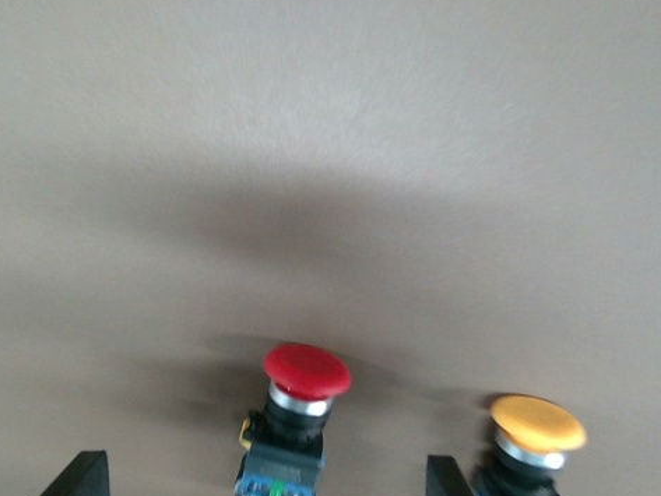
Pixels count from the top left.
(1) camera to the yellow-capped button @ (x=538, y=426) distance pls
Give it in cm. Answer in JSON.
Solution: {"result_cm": 23.8}
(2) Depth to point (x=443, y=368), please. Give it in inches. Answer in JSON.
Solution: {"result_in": 10.2}
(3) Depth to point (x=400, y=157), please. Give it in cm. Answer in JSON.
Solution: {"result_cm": 24.1}
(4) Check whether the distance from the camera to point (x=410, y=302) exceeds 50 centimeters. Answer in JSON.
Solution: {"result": false}
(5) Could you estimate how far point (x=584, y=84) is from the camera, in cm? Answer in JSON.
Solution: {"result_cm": 23.9}
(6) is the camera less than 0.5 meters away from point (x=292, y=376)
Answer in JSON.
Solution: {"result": true}
